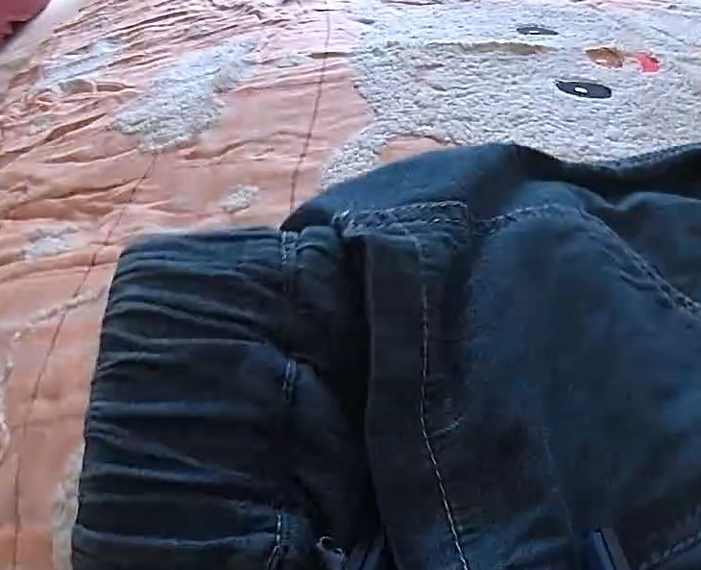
Along the viewing direction, how far away is pixel (416, 276)? Report lengths in m.
=> 0.125 m
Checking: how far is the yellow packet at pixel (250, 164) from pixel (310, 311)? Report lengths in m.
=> not visible
Can you measure pixel (554, 283) to pixel (209, 58)? Report lengths in m.
=> 0.346 m
Along the viewing direction, how far away is the pants at pixel (577, 368)? Report lengths in m.
=> 0.125 m
